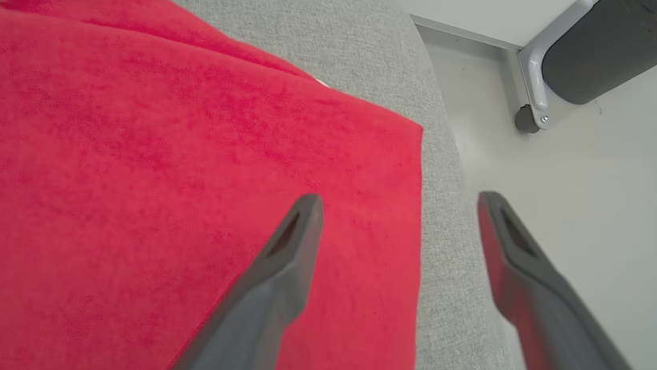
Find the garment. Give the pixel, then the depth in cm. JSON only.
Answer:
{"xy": [112, 206], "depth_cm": 14.1}

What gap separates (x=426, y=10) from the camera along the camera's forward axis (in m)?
0.752

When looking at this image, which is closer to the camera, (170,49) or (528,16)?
(170,49)

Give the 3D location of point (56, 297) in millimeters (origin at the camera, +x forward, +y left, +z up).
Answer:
(131, 83, -34)

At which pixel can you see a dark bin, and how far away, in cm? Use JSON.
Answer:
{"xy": [623, 33], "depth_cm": 73.7}

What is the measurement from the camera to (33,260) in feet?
0.432

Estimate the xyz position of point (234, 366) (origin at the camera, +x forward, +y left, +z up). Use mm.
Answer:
(67, 15, -29)

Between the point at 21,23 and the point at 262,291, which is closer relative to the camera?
the point at 262,291

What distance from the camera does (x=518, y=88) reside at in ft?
2.883

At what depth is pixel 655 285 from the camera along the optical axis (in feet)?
2.641

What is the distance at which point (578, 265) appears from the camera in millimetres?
757

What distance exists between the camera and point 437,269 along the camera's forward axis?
242mm

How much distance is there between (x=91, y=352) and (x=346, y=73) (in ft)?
0.688

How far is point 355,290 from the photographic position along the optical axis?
16.1 cm

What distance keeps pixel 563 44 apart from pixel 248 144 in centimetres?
96.4

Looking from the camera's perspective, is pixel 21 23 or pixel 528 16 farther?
pixel 528 16

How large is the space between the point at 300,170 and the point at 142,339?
3.20 inches

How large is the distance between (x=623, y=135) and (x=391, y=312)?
111.2cm

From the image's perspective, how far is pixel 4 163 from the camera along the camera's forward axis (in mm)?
134
